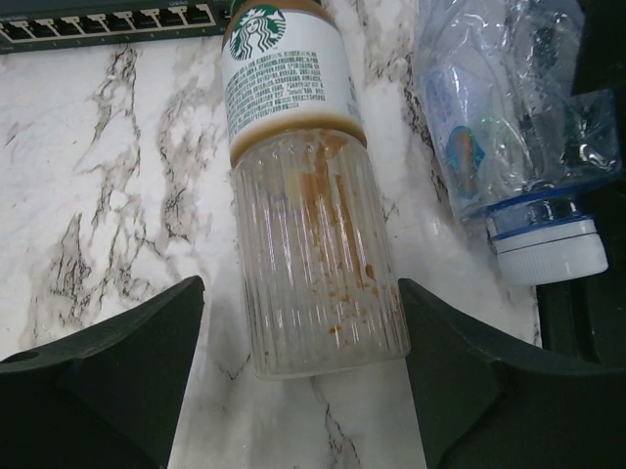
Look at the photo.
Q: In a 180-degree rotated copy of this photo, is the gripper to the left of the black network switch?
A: Yes.
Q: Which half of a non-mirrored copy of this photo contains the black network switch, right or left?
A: Left.
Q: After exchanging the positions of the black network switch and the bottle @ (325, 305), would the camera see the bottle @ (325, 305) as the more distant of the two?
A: Yes.
